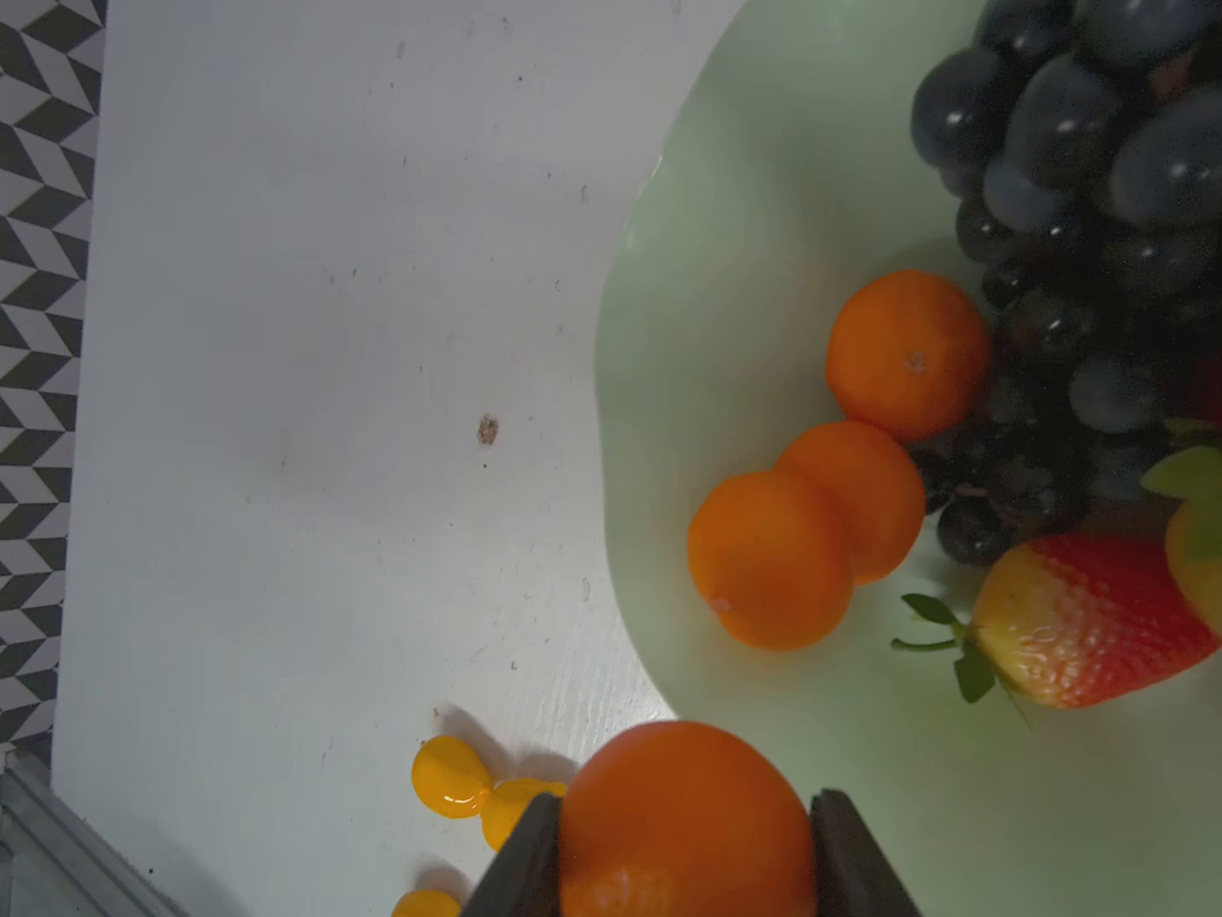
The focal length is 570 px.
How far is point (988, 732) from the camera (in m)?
0.14
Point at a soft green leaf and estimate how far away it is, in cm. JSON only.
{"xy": [927, 606], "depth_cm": 15.6}
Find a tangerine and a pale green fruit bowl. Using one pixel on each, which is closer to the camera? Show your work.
Tangerine: at (683, 829), depth ≈ 8.0 cm
Pale green fruit bowl: at (1187, 835), depth ≈ 11.9 cm
Depths: 8.0 < 11.9
Closer to the camera: tangerine
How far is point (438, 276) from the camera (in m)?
0.23
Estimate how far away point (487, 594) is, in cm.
23.2
